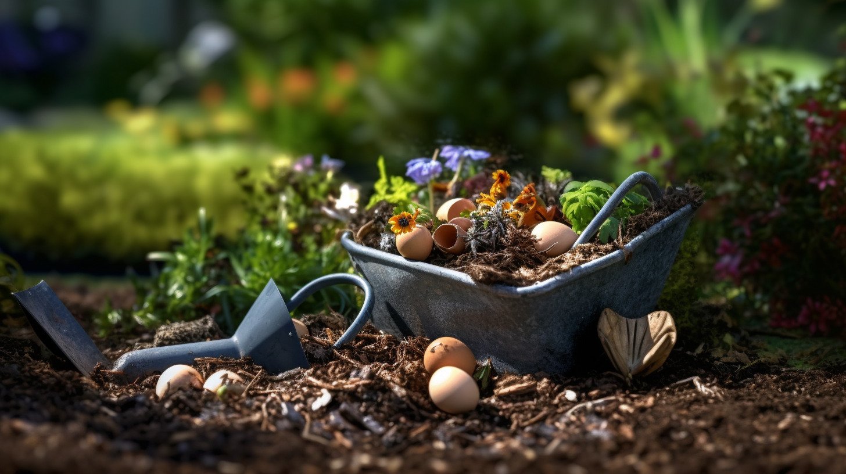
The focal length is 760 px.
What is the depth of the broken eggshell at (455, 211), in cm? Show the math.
Opposite edges: (435, 216), (471, 200)
Actual span ≈ 14.9 cm
Span in pixels = √((471 − 435)² + (216 − 200)²) = 39 px
Depth = focal length × actual span / span in pixels = 760 × 14.9 / 39 = 290.4 cm
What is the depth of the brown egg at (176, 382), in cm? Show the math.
Opposite edges: (155, 391), (203, 378)
Actual span ≈ 16.0 cm
Span in pixels = √((203 − 155)² + (391 − 378)²) = 50 px
Depth = focal length × actual span / span in pixels = 760 × 16.0 / 50 = 243.2 cm
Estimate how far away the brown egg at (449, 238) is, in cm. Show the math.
Opposite edges: (432, 234), (465, 234)
Actual span ≈ 11.7 cm
Span in pixels = 465 − 432 = 33 px
Depth = focal length × actual span / span in pixels = 760 × 11.7 / 33 = 269.5 cm
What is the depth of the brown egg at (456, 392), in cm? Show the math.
Opposite edges: (428, 390), (479, 390)
Actual span ≈ 15.2 cm
Span in pixels = 479 − 428 = 51 px
Depth = focal length × actual span / span in pixels = 760 × 15.2 / 51 = 226.5 cm
